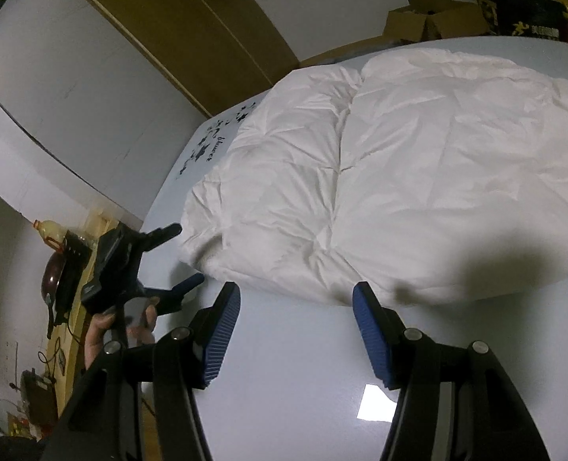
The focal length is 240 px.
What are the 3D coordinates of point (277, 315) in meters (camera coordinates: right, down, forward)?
(-0.007, 0.083, 0.229)

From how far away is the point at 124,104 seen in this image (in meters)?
0.600

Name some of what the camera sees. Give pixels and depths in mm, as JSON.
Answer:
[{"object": "table", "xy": [297, 379], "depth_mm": 185}]

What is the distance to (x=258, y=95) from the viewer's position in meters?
0.660

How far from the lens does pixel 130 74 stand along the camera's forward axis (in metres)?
0.595

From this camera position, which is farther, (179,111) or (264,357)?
(179,111)

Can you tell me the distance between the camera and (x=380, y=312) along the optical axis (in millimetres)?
91

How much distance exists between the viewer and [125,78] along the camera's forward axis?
1.911 feet

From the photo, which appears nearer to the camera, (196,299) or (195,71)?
(196,299)

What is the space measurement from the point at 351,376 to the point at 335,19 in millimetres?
1900

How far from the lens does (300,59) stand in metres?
1.590

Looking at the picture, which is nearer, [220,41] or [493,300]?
[493,300]

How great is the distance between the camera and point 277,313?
0.230 meters

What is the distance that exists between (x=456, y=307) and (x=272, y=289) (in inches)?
6.71

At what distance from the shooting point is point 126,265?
0.229 meters

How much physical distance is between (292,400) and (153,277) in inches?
16.49

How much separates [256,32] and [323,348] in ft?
5.715

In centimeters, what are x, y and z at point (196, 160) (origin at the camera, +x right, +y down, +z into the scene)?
(-25.3, -20.1, 65.1)
